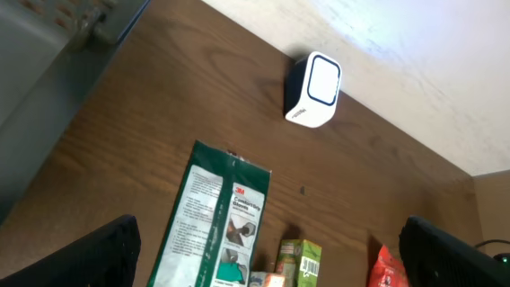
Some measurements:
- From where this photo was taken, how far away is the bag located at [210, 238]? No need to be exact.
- approx. 39 cm
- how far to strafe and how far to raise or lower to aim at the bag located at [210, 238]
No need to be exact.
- left: 8 cm, down: 23 cm
